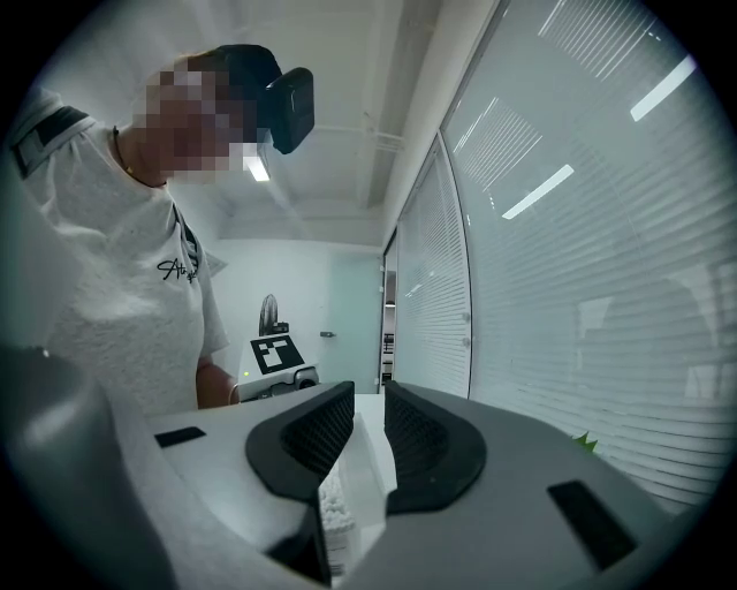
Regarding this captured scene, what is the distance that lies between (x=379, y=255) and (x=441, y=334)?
6.703 feet

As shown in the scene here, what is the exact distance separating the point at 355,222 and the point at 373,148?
1.20 m

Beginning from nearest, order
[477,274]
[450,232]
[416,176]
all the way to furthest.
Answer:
[477,274] < [450,232] < [416,176]

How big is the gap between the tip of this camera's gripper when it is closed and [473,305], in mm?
616

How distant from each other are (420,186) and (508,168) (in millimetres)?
947

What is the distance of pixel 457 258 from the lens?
27.69 inches

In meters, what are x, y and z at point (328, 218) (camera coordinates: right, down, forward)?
(-0.711, -1.307, 2.720)

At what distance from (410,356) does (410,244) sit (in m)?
0.87

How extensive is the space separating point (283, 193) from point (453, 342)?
310.8cm

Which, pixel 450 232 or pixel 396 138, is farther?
pixel 396 138

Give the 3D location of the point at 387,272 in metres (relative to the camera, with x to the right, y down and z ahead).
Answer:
(0.243, -0.362, 2.588)

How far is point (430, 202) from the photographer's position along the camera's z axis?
1022mm

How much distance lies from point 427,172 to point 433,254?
0.70 m

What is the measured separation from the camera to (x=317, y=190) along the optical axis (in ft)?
8.54

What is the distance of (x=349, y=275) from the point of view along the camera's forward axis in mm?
2546

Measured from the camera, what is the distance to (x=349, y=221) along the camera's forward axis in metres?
2.74

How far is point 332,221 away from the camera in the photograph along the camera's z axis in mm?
2713

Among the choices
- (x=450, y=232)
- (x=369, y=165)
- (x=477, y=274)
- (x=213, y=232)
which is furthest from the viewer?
(x=213, y=232)

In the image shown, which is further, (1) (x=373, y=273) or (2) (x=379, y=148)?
(1) (x=373, y=273)

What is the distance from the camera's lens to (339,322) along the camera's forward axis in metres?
2.41

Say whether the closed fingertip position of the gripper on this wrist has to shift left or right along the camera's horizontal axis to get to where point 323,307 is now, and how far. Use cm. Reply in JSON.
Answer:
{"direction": "left", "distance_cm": 68.3}

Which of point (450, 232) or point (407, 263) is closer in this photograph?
point (450, 232)

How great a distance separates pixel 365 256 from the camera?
8.624 ft

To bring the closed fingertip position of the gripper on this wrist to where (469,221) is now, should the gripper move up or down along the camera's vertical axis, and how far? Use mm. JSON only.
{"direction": "up", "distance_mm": 358}

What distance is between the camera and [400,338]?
1449mm

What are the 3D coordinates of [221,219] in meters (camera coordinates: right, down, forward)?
(-2.656, -1.370, 2.378)

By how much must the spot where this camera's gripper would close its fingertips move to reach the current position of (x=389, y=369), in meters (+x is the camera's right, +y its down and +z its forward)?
(0.269, 0.982, 2.257)
